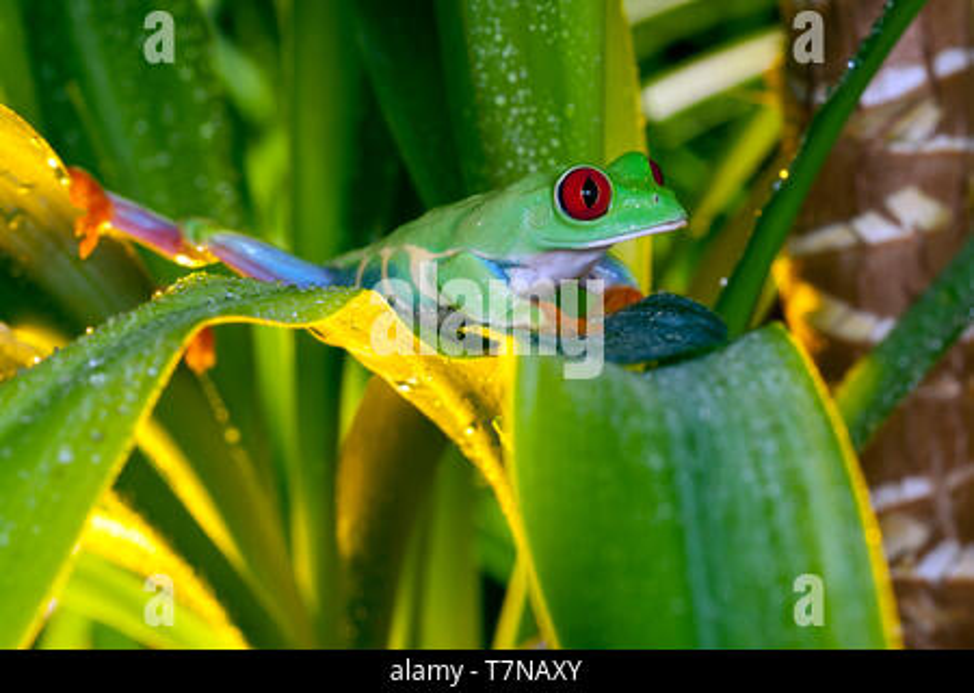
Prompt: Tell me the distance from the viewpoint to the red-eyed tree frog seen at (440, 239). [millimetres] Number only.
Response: 173

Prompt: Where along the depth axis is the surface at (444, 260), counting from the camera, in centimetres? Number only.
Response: 17.7

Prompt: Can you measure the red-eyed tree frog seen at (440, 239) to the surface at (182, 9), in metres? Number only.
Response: 0.052

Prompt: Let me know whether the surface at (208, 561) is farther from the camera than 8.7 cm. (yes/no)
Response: Yes.

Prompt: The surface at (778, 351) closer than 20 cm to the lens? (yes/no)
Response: Yes.

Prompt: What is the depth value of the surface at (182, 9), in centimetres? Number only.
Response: 19.0

